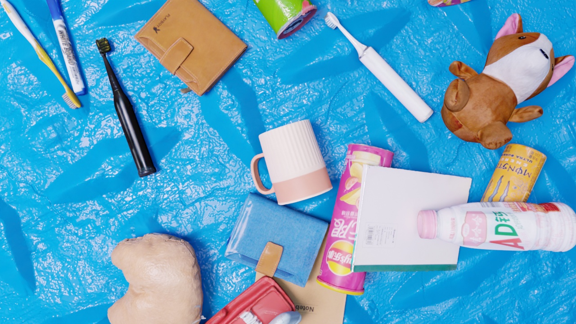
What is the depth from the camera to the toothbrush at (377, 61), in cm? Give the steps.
Opposite edges: (326, 13), (428, 118)
Physical size across the view ≈ 22.4 cm
Size in the image = √((428 - 326)² + (118 - 13)²) = 146 px
Focal length ≈ 410 px
Distance from the camera = focal length × physical size / size in the image = 410 × 22.4 / 146 = 62.9 cm
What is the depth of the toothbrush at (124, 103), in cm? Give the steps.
Opposite edges: (100, 39), (148, 175)
Physical size across the view ≈ 21.3 cm
Size in the image = √((148 - 100)² + (175 - 39)²) = 144 px
Distance from the camera = focal length × physical size / size in the image = 410 × 21.3 / 144 = 60.6 cm
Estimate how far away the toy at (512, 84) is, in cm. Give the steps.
Opposite edges: (541, 33), (459, 137)
Physical size across the view ≈ 19.4 cm
Size in the image = √((541 - 459)² + (137 - 33)²) = 132 px
Distance from the camera = focal length × physical size / size in the image = 410 × 19.4 / 132 = 60.3 cm
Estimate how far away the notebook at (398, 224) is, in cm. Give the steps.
Opposite edges: (359, 201), (467, 201)
Physical size across the view ≈ 16.0 cm
Size in the image = 467 - 359 = 108 px
Distance from the camera = focal length × physical size / size in the image = 410 × 16.0 / 108 = 60.7 cm
